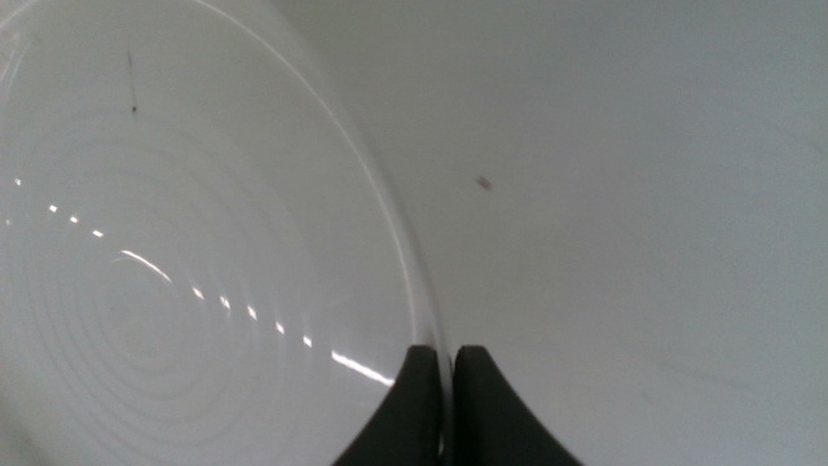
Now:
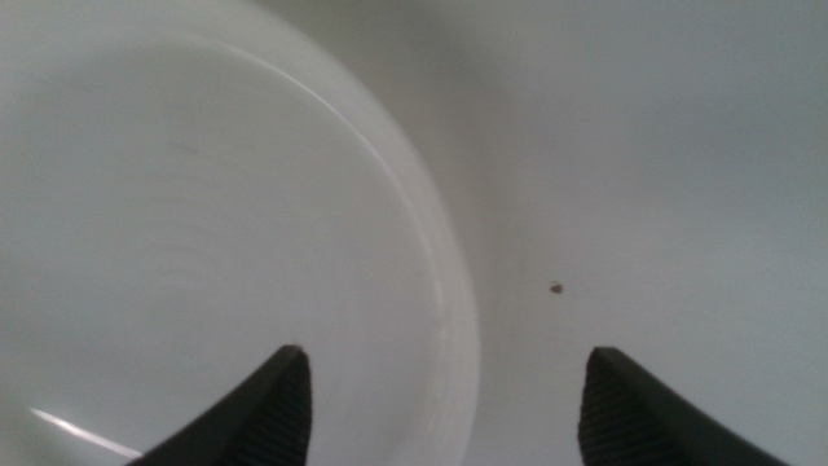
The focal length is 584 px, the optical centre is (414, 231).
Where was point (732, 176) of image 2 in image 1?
[683, 63]
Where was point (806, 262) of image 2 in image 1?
[760, 141]
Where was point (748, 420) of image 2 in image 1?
[713, 300]
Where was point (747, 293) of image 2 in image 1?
[704, 176]
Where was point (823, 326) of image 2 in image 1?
[780, 204]
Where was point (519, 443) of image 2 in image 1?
[497, 336]
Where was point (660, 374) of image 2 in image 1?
[625, 261]
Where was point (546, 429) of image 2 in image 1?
[521, 321]
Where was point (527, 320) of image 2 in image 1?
[497, 218]
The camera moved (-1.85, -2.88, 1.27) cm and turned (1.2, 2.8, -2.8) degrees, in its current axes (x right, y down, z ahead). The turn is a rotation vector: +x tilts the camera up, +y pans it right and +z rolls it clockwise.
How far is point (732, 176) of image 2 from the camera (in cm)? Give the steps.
Match in image 1: (683, 63)
Lens distortion: small
With the camera's turn undone = (683, 63) rotated by (-1.2, -2.8, 2.8) degrees = (655, 92)
Shift in y = 92 - 176 = -84 px
Pixels from centre = 92 - 231 = -139 px
Depth = (focal length × move down - pixels from centre × move ahead) / shift = (584 × (-2.88) - (-139) × 1.27) / (-84) = (-1681.92 - (-176.53)) / (-84) = -1505.39 / (-84) = 17.9 cm
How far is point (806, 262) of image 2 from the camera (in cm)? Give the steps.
Match in image 1: (760, 141)
Lens distortion: small
With the camera's turn undone = (760, 141) rotated by (-1.2, -2.8, 2.8) degrees = (725, 172)
Shift in y = 172 - 262 = -90 px
Pixels from centre = 172 - 231 = -59 px
Depth = (focal length × move down - pixels from centre × move ahead) / shift = (584 × (-2.88) - (-59) × 1.27) / (-90) = (-1681.92 - (-74.93)) / (-90) = -1606.99 / (-90) = 17.9 cm
